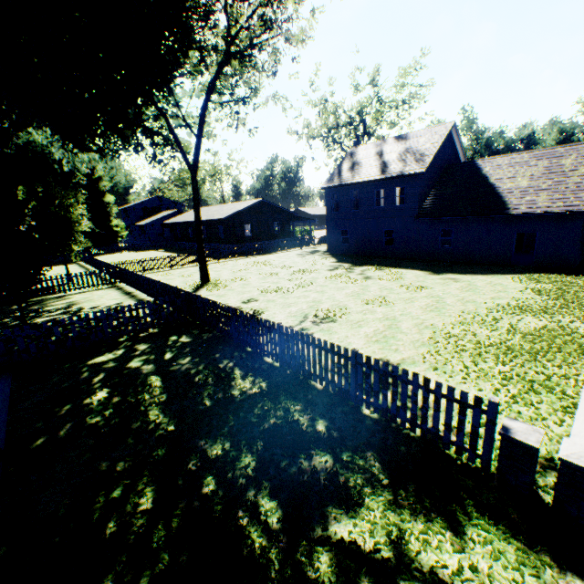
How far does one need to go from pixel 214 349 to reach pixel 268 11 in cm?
1894

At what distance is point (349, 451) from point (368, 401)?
46.9 inches

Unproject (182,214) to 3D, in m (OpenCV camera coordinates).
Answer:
(-19.61, -13.86, 52.50)

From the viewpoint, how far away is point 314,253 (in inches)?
1304

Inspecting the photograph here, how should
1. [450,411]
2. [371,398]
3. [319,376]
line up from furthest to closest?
1. [319,376]
2. [371,398]
3. [450,411]

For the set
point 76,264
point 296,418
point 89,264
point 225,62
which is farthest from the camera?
point 76,264

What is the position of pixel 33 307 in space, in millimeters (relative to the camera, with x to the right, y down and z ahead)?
(-14701, 856, 16594)

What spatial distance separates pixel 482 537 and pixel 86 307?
1821 centimetres

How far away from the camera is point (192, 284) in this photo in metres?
20.1

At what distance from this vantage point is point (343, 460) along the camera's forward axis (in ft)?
16.2

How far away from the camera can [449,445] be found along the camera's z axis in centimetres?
492

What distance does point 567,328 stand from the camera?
9.57 meters

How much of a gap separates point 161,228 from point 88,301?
134 feet

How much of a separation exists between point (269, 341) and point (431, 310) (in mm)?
7397

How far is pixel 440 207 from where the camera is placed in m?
23.4

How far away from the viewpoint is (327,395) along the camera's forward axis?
6.80 m

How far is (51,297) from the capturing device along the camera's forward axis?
1888 centimetres

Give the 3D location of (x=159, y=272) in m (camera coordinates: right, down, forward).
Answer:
(-11.77, -1.74, 25.88)

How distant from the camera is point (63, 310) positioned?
15.5 meters

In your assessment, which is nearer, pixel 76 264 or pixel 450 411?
pixel 450 411

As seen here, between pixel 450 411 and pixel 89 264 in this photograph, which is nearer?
pixel 450 411

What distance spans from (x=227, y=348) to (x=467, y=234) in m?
20.5

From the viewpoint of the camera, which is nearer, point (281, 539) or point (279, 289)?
point (281, 539)
